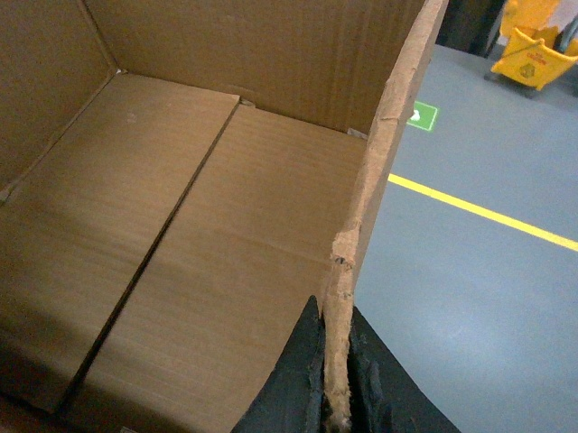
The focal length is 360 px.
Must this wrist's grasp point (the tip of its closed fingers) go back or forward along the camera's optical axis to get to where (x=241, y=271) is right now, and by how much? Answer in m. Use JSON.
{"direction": "forward", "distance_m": 0.168}

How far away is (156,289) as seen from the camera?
26.1 centimetres

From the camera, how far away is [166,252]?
27.6 cm

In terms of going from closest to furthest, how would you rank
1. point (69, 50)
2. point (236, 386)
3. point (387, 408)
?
point (387, 408) < point (236, 386) < point (69, 50)

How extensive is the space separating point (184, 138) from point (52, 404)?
0.730 feet

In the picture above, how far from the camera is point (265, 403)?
62 millimetres

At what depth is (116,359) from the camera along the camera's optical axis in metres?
0.237

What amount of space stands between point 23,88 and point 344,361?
1.105 feet

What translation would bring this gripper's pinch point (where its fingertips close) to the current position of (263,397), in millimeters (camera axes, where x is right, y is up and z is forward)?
(-15, -8, -38)

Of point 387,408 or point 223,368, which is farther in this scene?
point 223,368

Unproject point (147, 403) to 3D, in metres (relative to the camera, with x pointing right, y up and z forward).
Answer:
(-0.092, -0.113, 0.224)

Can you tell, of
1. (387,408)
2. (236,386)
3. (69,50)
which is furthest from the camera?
(69,50)

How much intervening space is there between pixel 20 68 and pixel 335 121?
255 mm

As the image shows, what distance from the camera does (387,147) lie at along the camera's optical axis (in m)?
0.099

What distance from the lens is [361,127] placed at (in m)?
0.322

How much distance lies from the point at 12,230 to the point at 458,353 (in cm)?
118.6

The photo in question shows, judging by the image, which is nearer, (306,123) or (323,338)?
(323,338)

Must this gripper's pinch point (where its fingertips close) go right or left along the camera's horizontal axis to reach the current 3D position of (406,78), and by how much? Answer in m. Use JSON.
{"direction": "right", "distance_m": 0.025}

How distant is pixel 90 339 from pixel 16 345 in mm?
47

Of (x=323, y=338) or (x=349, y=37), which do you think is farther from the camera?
(x=349, y=37)

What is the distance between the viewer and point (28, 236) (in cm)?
27.7

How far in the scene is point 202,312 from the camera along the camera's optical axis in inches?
9.96

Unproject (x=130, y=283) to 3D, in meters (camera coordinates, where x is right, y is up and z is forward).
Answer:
(-0.119, -0.043, 0.261)

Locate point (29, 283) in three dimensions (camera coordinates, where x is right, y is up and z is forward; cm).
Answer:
(-19.1, -4.3, 25.8)

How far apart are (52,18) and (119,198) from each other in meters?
0.153

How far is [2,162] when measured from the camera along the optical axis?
284mm

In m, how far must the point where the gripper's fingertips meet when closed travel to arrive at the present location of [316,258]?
0.174
